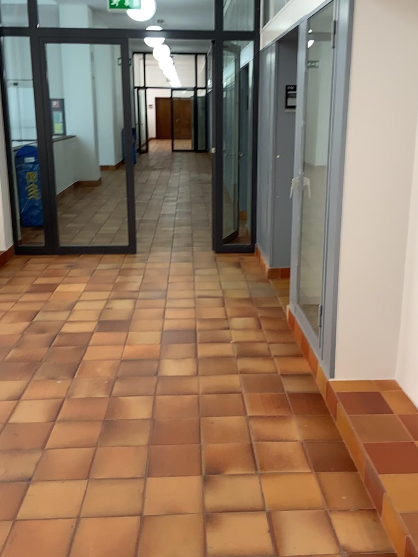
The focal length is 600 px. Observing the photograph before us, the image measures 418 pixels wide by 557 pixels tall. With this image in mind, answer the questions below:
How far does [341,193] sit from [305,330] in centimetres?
124

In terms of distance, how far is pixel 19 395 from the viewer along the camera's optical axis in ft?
11.2

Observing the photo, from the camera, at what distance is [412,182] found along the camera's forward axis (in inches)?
119

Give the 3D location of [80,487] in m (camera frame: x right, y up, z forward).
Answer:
(-0.55, -0.89, 2.61)

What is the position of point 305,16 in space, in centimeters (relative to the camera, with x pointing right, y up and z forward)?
(56, 153, 339)

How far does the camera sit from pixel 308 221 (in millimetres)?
3657

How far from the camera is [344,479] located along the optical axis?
265 cm

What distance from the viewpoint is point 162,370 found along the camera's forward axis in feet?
12.2

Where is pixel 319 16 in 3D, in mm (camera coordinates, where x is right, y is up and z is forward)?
(604, 1433, 3177)

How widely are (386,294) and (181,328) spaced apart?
65.5 inches

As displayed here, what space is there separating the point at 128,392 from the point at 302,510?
4.36ft

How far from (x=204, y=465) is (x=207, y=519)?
0.37 metres

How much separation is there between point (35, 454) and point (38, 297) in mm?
2380

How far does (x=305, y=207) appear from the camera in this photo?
3.69 meters

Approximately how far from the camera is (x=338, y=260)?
3.17m

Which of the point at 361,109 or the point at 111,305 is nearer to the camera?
the point at 361,109

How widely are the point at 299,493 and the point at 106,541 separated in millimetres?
815

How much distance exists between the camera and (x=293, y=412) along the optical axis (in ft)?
10.6

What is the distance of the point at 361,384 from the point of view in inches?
131
